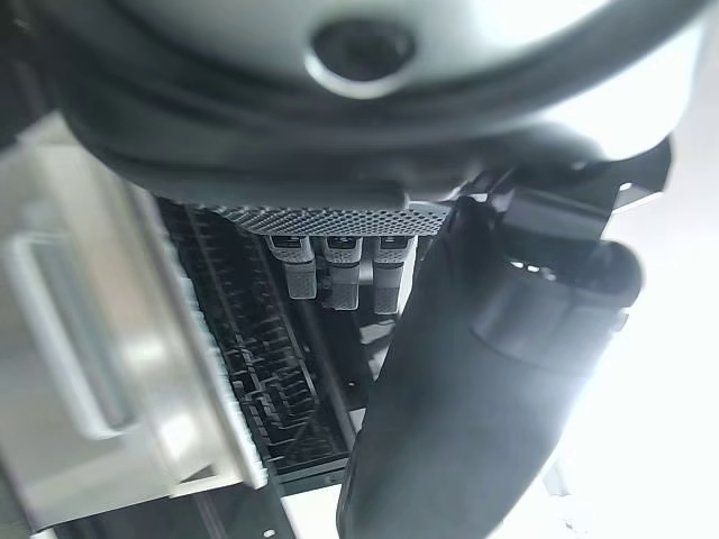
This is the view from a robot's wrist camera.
<question>Judging by depth only, is the point at (503, 485) nearer to the viewer than the point at (190, 301)?
[A] No
[B] Yes</question>
<answer>B</answer>
<question>Distance of the point at (456, 314) relative to the point at (187, 418)?
[A] 29.2 cm
[B] 43.1 cm</question>
<answer>A</answer>
<question>please estimate depth for the point at (348, 202)
[A] 13.5 cm
[B] 6.6 cm</question>
<answer>B</answer>
